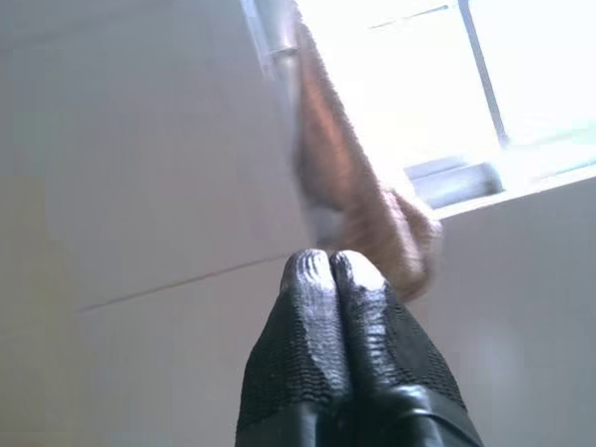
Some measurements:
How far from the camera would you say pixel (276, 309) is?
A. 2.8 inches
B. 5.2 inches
A
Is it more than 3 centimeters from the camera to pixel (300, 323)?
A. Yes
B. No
A
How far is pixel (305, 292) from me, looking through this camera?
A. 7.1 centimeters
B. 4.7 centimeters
A
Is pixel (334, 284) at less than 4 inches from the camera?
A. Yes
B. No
A
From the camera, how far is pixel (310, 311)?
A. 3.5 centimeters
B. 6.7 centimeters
B
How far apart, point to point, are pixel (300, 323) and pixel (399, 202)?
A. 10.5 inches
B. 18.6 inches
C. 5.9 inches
A
